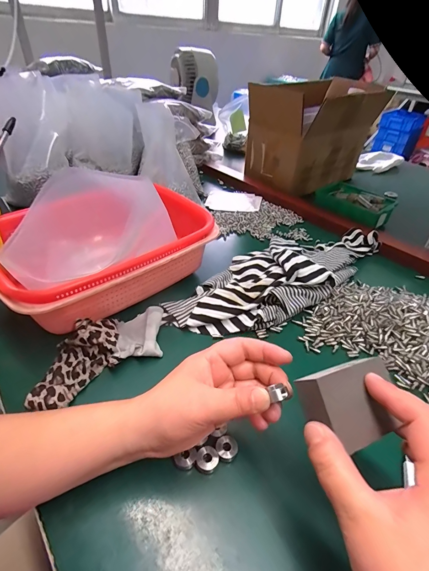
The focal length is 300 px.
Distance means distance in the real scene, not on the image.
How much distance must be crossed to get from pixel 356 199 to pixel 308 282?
308 mm

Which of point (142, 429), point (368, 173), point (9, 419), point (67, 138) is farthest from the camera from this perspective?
point (368, 173)

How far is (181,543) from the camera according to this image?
231mm

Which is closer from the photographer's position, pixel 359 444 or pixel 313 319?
pixel 359 444

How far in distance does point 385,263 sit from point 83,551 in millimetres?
621

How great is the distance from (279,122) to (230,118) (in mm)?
354

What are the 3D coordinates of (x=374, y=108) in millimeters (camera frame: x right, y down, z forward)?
(374, -415, 714)

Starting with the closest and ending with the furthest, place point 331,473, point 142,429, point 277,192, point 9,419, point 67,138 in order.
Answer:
point 331,473
point 142,429
point 9,419
point 67,138
point 277,192

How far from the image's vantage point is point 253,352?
0.259 m

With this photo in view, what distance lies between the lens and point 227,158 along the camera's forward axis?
1.033 meters

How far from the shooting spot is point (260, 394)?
22.2 centimetres

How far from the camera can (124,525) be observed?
235 mm

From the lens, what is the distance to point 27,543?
0.406 meters

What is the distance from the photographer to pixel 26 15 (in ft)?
5.877

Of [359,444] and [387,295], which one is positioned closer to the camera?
[359,444]

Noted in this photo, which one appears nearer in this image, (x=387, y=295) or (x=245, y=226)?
(x=387, y=295)

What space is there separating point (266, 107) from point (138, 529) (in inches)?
30.29

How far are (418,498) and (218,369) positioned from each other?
0.478 feet

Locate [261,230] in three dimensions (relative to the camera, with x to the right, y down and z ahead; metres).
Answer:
(0.094, -0.110, 0.610)

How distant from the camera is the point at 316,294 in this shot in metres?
0.433

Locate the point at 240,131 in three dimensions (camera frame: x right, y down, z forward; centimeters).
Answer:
(8.6, -50.5, 99.7)

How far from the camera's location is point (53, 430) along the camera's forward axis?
235mm

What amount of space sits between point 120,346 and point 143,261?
10.5 cm
